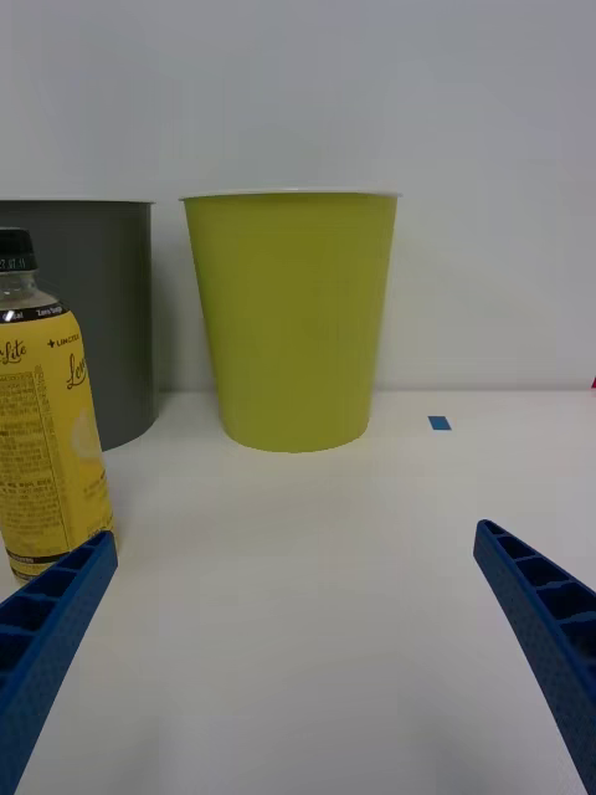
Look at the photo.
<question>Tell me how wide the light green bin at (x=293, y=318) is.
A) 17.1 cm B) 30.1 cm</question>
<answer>A</answer>
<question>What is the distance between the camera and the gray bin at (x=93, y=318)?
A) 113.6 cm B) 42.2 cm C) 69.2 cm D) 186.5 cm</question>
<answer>B</answer>
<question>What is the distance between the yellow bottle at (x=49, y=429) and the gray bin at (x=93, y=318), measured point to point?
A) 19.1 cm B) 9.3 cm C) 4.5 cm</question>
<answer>A</answer>
